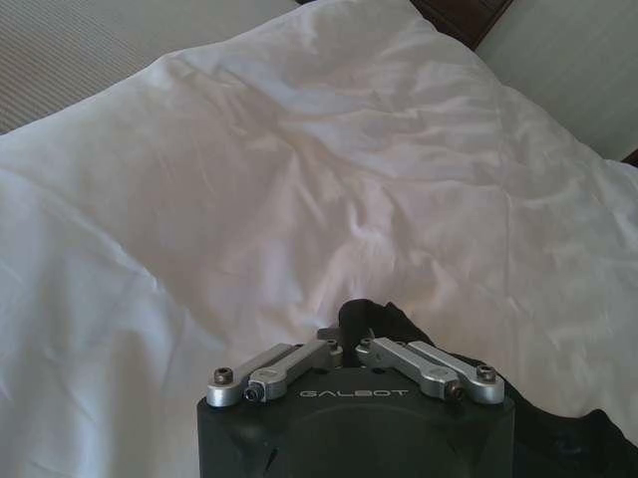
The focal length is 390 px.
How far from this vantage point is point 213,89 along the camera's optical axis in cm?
40.5

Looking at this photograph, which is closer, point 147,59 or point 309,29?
point 309,29

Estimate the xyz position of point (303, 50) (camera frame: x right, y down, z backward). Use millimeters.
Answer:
(-25, -286, -578)

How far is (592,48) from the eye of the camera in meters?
2.679

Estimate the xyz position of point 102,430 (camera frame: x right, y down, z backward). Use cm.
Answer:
(-10.7, 9.2, -19.2)

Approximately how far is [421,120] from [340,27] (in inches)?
9.54

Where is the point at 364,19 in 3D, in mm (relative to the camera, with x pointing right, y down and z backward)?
(96, -496, -863)

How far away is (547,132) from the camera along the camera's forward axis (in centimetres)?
106.9

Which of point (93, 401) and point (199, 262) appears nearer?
point (93, 401)

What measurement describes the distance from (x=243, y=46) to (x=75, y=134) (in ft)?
0.974

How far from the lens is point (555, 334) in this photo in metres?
0.453

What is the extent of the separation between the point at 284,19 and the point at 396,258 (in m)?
0.471

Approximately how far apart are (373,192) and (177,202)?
252 mm

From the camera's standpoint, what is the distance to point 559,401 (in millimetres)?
384

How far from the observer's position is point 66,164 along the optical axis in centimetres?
23.7

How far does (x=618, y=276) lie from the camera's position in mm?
669

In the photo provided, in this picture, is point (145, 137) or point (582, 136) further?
point (582, 136)

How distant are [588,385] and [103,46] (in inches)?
33.37

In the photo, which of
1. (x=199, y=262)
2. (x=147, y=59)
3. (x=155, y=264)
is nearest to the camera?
(x=155, y=264)

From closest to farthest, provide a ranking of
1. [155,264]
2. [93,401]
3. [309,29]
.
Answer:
1. [93,401]
2. [155,264]
3. [309,29]

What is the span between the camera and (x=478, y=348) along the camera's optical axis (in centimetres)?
36.7

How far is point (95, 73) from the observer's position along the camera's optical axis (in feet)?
1.990

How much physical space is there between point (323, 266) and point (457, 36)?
264.0 centimetres
